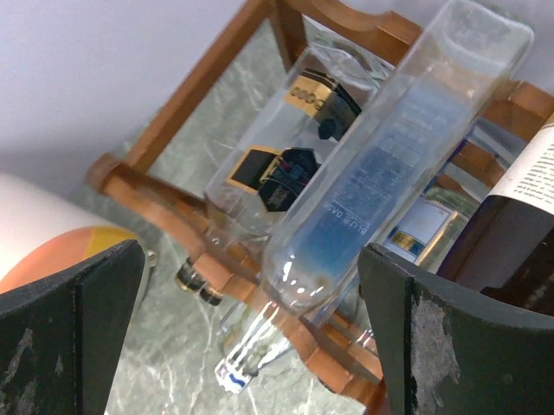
Input: If you were moving the bottle at x=537, y=255 instead, would you move it right or left, as the camera sees it, to put it dead centre?
Output: left
Input: Taking leftward in the camera view as positive, is the sideways position of the bottle at x=537, y=255 minus that of the gripper positive or negative?
Output: negative
